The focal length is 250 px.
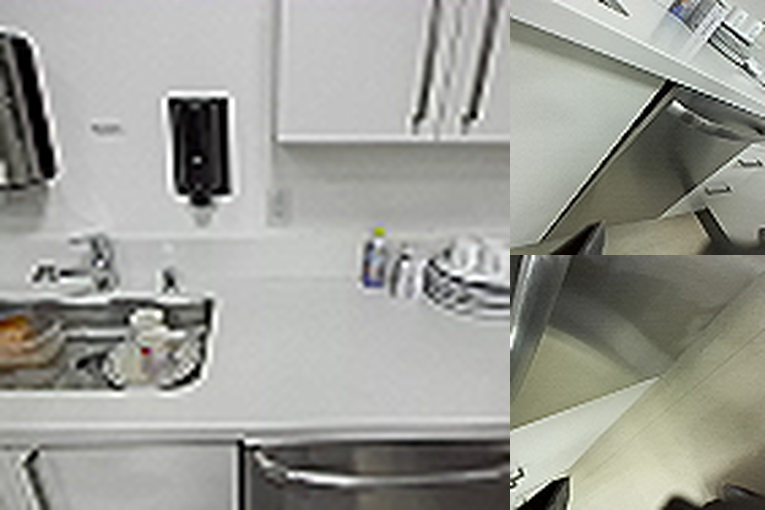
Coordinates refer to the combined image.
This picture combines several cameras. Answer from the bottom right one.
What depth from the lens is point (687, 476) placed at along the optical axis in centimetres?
106.1

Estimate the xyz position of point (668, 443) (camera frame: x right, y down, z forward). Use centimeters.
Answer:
(13.3, 26.6, 109.2)

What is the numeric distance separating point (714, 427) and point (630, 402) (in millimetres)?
335

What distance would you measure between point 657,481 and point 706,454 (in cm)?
31.5

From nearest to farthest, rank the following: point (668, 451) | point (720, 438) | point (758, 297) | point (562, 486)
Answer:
1. point (562, 486)
2. point (758, 297)
3. point (720, 438)
4. point (668, 451)

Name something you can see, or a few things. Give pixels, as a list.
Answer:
- bar handle [516,351]

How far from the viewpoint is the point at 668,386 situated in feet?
3.38

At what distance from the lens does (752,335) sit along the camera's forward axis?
0.81m

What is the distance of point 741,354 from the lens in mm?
841

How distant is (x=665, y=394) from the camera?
104.7 centimetres

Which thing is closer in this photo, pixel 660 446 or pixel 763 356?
pixel 763 356

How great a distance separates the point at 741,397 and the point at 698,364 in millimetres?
179

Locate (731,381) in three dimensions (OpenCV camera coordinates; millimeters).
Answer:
(314, -5, 878)

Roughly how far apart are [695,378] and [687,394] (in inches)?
2.96

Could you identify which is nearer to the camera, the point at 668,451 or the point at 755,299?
the point at 755,299

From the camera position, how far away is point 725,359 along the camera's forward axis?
2.867 ft

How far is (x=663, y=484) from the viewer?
3.787ft

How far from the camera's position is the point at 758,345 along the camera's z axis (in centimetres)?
79.9
